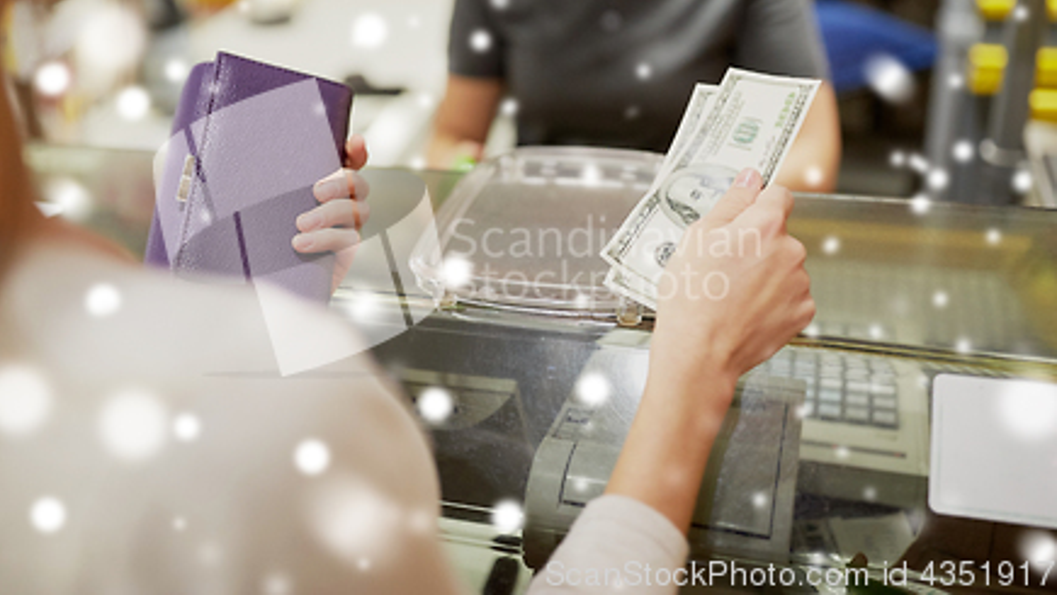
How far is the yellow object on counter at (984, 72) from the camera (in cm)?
249.6
